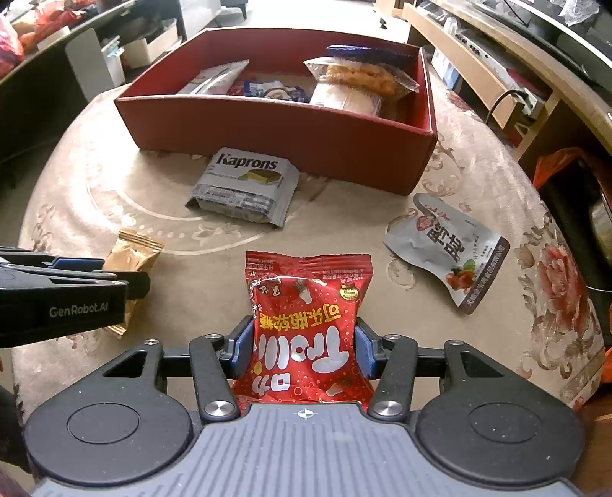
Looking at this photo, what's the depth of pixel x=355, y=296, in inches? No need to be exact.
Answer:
5 inches
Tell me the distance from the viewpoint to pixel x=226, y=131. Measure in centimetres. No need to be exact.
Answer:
20 centimetres
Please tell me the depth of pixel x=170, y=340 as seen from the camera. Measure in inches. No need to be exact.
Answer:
7 inches
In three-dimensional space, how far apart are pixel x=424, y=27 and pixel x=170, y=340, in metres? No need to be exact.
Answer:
0.81 metres
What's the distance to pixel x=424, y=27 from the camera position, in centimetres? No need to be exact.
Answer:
49 centimetres
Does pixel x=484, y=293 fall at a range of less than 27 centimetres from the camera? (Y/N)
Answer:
Y
